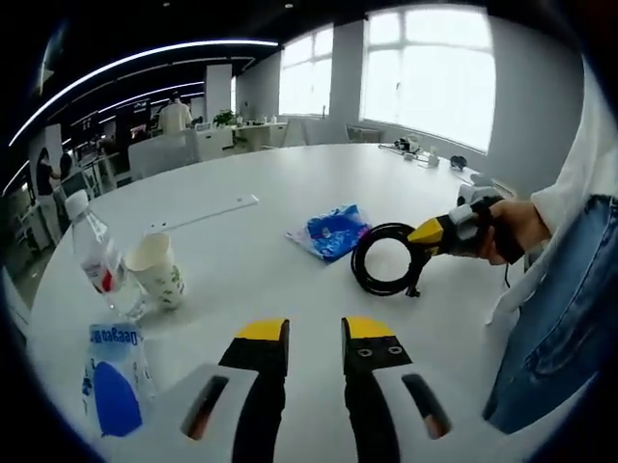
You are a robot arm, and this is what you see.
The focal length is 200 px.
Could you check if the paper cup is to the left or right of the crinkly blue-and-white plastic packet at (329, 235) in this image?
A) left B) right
A) left
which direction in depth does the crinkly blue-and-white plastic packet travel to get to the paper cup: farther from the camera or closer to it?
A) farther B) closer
B) closer
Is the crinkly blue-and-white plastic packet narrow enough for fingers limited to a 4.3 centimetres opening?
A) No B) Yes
A) No
